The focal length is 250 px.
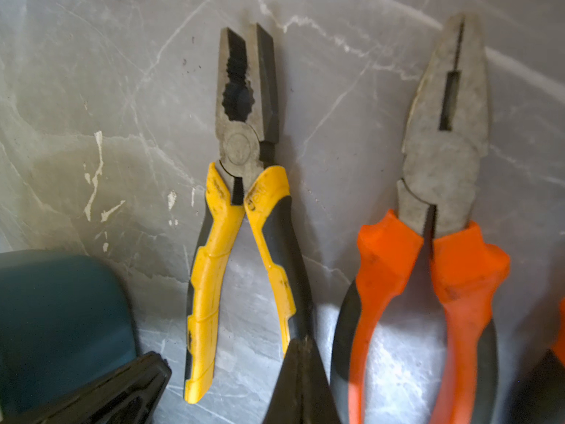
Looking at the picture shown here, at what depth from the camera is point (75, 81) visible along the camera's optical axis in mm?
173

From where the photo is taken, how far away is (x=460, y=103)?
0.069 meters

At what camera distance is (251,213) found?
4.01 inches

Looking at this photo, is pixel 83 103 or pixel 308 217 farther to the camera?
pixel 83 103

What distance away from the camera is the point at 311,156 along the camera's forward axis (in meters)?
0.109

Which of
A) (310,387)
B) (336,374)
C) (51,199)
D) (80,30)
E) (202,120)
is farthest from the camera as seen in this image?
(51,199)

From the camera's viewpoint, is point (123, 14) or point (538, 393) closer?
point (538, 393)

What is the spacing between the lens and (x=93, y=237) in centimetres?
18.4

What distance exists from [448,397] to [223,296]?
0.108 m

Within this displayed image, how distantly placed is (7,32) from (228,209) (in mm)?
243

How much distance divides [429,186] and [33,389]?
0.609 ft

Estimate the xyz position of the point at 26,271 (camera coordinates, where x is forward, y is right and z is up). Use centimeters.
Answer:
(14.2, -13.8, -3.0)

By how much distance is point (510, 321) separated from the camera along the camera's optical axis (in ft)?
0.276

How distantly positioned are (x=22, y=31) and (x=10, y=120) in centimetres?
6.5

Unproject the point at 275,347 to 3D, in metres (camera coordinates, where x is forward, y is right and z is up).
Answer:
(0.129, -0.003, -0.066)

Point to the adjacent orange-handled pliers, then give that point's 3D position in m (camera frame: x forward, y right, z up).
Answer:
[440,162], at (0.073, 0.049, 0.014)

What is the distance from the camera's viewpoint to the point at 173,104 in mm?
138

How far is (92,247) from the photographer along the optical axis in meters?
0.187
